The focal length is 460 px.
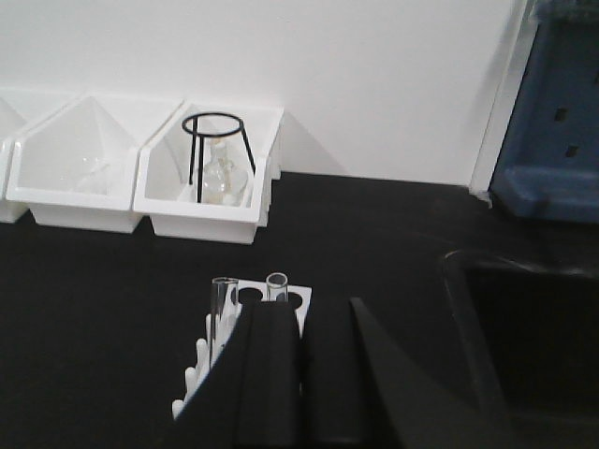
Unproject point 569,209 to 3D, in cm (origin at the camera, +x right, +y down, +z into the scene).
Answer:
(37.4, -0.1, 64.4)

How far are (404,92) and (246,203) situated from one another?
0.290 meters

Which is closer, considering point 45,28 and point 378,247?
point 378,247

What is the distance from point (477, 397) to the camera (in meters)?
0.428

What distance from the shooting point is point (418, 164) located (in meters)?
0.754

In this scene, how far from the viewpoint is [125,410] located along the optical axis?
40.2 centimetres

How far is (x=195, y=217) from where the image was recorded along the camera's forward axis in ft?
1.841

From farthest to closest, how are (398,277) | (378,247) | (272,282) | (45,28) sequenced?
(45,28), (378,247), (398,277), (272,282)

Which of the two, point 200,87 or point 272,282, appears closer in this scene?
point 272,282

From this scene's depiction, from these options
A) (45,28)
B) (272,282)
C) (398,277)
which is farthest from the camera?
(45,28)

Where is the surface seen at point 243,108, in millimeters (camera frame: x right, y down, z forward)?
(-85, -157, 721)

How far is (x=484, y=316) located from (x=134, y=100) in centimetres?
60.2

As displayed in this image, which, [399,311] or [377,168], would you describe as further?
[377,168]

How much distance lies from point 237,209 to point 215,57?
26.6 cm

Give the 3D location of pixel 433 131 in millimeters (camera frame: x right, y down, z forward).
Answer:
(211, -122, 723)

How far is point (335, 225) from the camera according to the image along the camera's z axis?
0.650 m

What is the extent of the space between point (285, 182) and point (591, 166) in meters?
0.464

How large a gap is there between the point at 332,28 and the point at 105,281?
0.448m

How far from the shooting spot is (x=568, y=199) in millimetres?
647

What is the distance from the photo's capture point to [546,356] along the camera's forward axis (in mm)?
649

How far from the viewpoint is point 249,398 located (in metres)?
0.077

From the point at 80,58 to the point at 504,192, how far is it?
0.670 meters

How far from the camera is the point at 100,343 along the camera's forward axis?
0.461 m
